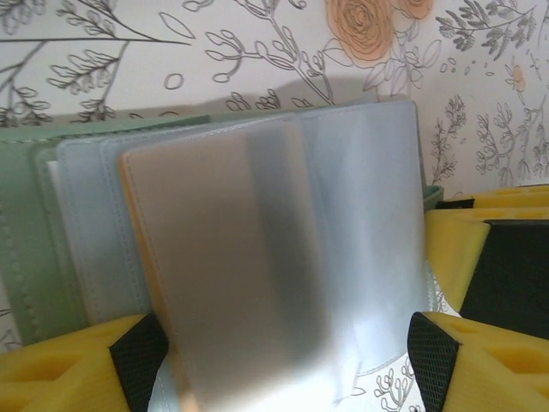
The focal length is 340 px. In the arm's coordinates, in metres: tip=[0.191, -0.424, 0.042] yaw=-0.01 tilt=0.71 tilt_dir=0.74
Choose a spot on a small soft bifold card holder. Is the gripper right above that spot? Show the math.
Small soft bifold card holder: at (280, 239)
Spot straight below the gripper: (263, 317)
Offset right in the image ≈ 0.006 m
Offset up in the image ≈ 0.024 m
Image right, in the arm's axes = (cos(yaw), sin(yaw)) = (cos(-0.01), sin(-0.01)) = (1.000, -0.010)
Image up, in the arm's axes = (-sin(yaw), cos(yaw)) = (0.010, 1.000)
Move = offset right × image right + offset up × image up = 0.006 × (1.000, -0.010) + 0.024 × (0.010, 1.000) = (0.006, 0.024) m
New position = tip + move = (0.191, -0.424) + (0.006, 0.024) = (0.197, -0.400) m
Length of the move = √(0.006² + 0.024²) = 0.025 m
Lined up (within 0.02 m)? 0.025 ≥ 0.02, so no
